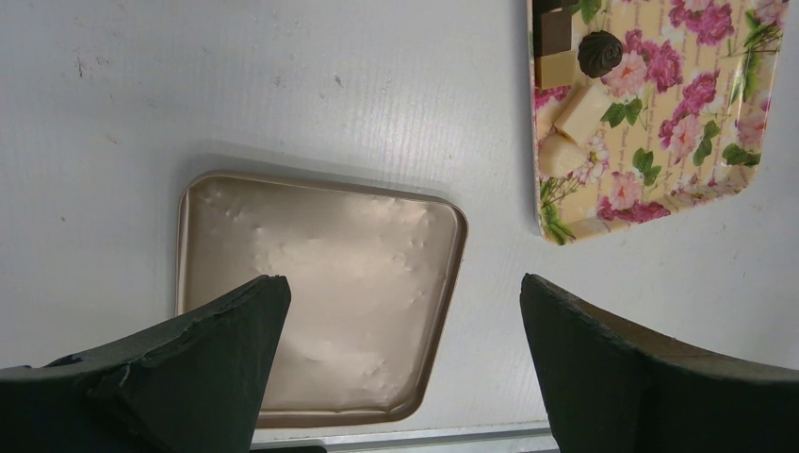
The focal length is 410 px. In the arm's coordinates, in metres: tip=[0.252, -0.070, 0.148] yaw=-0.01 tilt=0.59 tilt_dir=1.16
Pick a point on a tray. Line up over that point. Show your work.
Tray: at (362, 244)
Where the gripper would land: (353, 195)
Gap right in the image: about 0.004 m
Gap up in the image: about -0.035 m
Image right, in the arm's axes = (cos(yaw), sin(yaw)) = (cos(-0.01), sin(-0.01)) = (1.000, -0.010)
Image up, in the arm's axes = (-sin(yaw), cos(yaw)) = (0.010, 1.000)
Move = gap right * image right + gap up * image up = 0.004 * (1.000, -0.010) + (-0.035) * (0.010, 1.000) = (0.004, -0.035) m
New position = tip + move = (0.252, -0.070) + (0.004, -0.035) = (0.256, -0.105) m
Length of the move = sqrt(0.004^2 + (-0.035)^2) = 0.035 m
Lined up already (within 0.02 m)? 0.035 >= 0.02, so no
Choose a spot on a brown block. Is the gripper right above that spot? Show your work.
Brown block: at (556, 66)
Where the gripper would land: (353, 195)
Gap right in the image: about 0.130 m
Gap up in the image: about 0.079 m
Image right, in the arm's axes = (cos(yaw), sin(yaw)) = (cos(-0.01), sin(-0.01)) = (1.000, -0.010)
Image up, in the arm's axes = (-sin(yaw), cos(yaw)) = (0.010, 1.000)
Move = gap right * image right + gap up * image up = 0.130 * (1.000, -0.010) + 0.079 * (0.010, 1.000) = (0.131, 0.078) m
New position = tip + move = (0.252, -0.070) + (0.131, 0.078) = (0.383, 0.008) m
Length of the move = sqrt(0.131^2 + 0.078^2) = 0.152 m
Lined up (within 0.02 m)? 0.152 >= 0.02, so no
